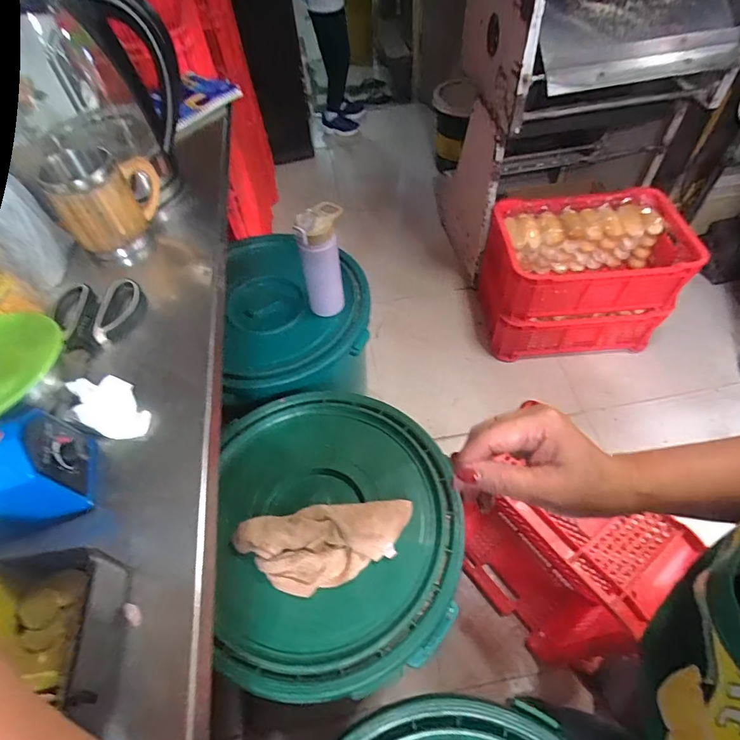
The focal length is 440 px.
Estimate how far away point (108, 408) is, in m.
0.406
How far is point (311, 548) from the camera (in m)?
0.613
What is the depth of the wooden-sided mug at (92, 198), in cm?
55.3
